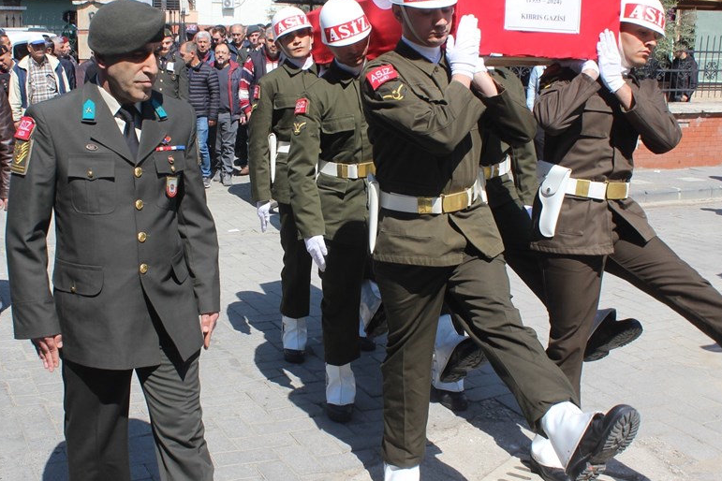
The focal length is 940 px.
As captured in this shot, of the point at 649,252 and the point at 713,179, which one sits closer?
the point at 649,252

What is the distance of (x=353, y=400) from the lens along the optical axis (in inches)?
200

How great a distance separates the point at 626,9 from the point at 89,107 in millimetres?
2530

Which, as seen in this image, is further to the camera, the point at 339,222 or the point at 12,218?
the point at 339,222

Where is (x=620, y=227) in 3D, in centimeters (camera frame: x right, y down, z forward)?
(120, -6, 447)

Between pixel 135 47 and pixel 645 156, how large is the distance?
565 inches

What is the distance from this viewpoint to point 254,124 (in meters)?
6.07

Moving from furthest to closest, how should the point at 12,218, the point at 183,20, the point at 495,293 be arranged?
the point at 183,20, the point at 495,293, the point at 12,218

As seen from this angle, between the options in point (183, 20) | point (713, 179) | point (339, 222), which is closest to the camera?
point (339, 222)

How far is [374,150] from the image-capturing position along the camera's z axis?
4033 millimetres

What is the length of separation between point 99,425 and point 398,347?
4.28 ft

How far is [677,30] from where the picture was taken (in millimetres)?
18800

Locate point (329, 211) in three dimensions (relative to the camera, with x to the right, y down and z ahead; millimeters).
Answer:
(-179, -165, 5239)

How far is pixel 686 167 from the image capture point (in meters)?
16.5

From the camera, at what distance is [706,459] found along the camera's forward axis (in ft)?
15.6

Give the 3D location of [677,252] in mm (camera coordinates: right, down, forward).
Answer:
(3213, 115, 9817)

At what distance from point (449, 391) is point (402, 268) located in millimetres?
1578

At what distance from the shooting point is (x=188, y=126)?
11.5ft

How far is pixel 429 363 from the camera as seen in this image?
4091 mm

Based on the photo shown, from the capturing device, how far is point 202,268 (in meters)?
3.53

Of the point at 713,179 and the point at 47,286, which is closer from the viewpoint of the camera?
the point at 47,286

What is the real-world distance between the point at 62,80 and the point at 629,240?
33.4 ft

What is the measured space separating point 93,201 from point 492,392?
10.0ft
